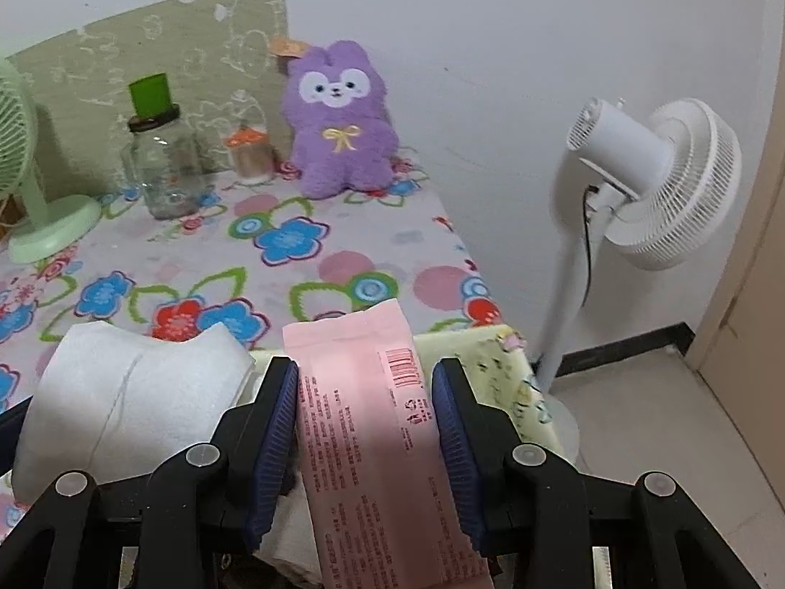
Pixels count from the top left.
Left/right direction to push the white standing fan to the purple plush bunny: left.
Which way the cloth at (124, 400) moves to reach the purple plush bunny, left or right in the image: right.
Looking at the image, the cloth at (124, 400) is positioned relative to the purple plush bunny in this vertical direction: down.
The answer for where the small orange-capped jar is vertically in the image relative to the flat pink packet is up.
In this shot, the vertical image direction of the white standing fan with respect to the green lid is down.
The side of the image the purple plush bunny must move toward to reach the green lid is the left.
